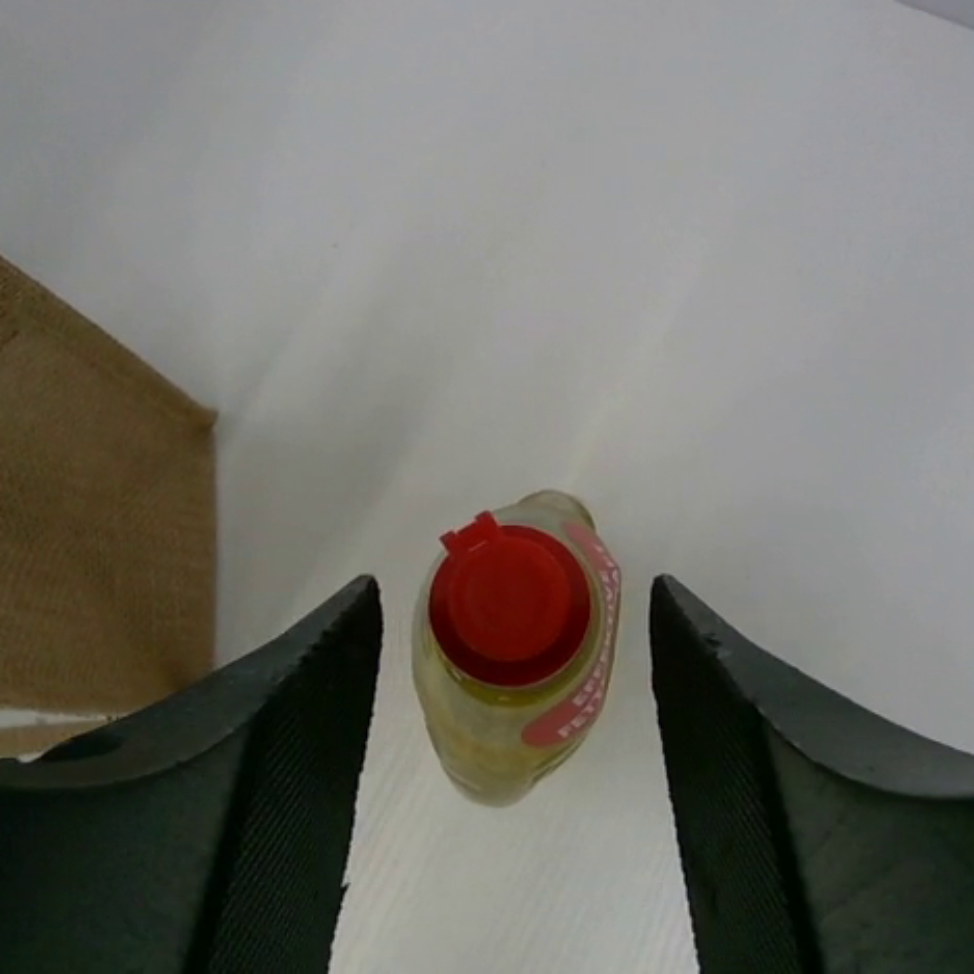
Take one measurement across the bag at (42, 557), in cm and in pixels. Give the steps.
True size ≈ 12.3 cm
Edges: (42, 287), (42, 709)
Size in pixels = 709 − 287 = 422 px
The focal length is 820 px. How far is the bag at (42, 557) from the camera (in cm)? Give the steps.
Depth = focal length × true size / size in pixels = 820 × 12.3 / 422 = 23.9 cm
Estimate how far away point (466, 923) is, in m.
0.31
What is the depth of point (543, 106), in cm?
40.6
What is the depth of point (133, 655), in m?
0.28
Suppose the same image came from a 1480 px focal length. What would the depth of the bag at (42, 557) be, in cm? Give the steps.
Depth = focal length × true size / size in pixels = 1480 × 12.3 / 422 = 43.1 cm
